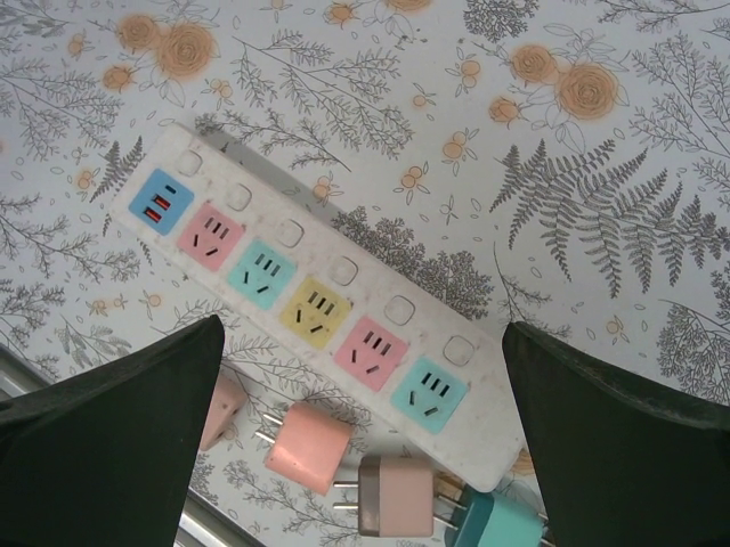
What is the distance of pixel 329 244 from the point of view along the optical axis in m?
0.278

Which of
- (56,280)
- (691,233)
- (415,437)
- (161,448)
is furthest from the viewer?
(56,280)

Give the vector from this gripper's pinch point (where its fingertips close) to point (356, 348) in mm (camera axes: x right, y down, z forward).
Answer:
(-5, 27, 121)

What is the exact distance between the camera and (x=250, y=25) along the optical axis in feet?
1.091

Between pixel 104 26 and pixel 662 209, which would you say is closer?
pixel 662 209

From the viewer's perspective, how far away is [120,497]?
89mm

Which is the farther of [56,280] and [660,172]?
[56,280]

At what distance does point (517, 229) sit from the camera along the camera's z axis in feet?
0.978

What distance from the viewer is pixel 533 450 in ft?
0.401

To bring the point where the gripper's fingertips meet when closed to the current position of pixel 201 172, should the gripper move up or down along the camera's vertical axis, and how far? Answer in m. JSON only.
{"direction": "up", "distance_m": 0.084}

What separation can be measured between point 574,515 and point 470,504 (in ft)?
0.605

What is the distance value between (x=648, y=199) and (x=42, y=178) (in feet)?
1.419

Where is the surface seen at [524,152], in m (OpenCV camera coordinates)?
(0.106, -0.081, 0.303)

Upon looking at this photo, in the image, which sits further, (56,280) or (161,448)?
(56,280)

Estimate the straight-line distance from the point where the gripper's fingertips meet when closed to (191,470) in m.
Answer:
0.065

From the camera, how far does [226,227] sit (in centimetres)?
28.6

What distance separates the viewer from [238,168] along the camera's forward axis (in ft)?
0.948

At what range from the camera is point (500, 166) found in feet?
0.997

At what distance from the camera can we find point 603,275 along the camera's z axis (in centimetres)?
29.0

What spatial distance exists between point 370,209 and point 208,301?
5.12 inches

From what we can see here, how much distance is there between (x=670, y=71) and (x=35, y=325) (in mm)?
479

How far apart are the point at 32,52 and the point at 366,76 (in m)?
0.265

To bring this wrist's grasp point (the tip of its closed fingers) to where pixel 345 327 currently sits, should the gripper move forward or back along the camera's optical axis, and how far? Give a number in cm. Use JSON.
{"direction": "forward", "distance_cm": 12.2}

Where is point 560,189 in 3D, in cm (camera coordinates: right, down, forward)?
(12.9, -5.5, 29.8)

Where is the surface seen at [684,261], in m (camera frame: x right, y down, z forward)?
(0.205, -0.007, 0.286)

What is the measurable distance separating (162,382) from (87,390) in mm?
22

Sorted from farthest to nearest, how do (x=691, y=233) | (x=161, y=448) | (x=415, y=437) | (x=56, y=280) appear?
(x=56, y=280) > (x=691, y=233) > (x=415, y=437) > (x=161, y=448)
